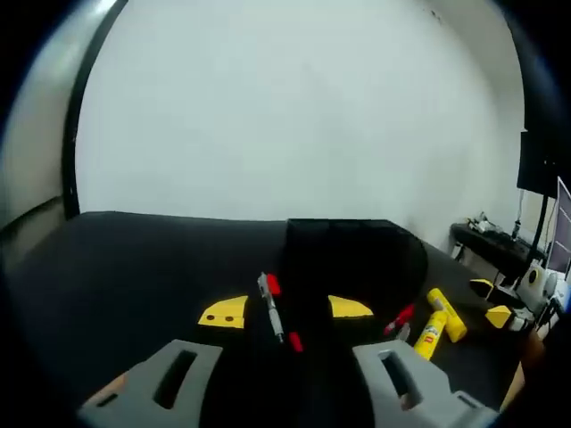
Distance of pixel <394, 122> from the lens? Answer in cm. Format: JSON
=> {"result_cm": 56.9}
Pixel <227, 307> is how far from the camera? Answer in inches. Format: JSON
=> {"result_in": 3.5}
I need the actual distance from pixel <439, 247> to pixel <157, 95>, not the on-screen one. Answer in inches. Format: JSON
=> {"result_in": 60.4}
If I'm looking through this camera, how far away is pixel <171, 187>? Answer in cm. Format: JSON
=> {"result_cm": 45.4}
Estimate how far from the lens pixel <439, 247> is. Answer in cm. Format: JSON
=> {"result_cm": 91.1}
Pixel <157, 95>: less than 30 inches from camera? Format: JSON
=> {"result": true}
